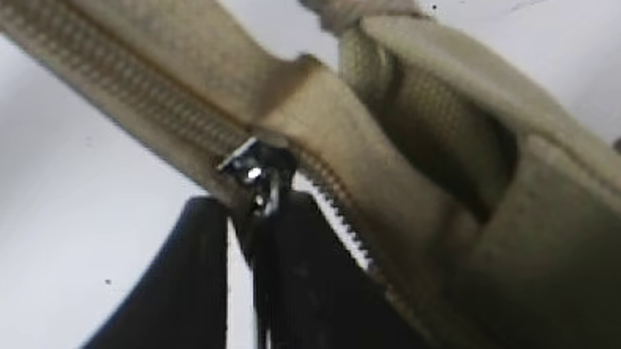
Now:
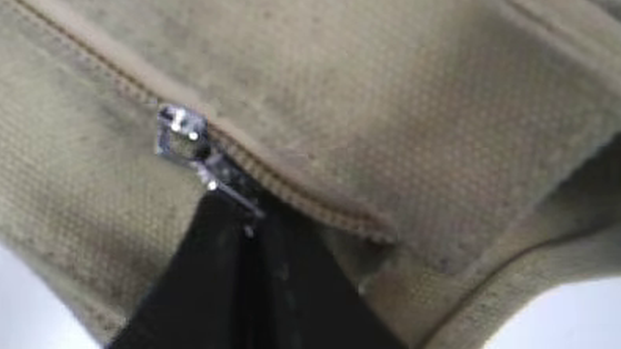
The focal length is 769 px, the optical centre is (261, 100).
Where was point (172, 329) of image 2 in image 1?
on the gripper
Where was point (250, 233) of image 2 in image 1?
on the gripper
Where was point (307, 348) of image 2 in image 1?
on the gripper
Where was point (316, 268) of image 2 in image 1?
on the gripper
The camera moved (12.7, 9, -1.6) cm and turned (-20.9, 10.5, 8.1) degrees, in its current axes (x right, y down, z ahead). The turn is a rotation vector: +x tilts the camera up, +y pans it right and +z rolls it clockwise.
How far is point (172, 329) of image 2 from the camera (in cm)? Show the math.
In image 1: it moves with the camera, so can't triangulate
Depth by eye ≈ 8.2 cm
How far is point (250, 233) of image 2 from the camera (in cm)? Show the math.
In image 1: it moves with the camera, so can't triangulate
Depth by eye ≈ 10.6 cm
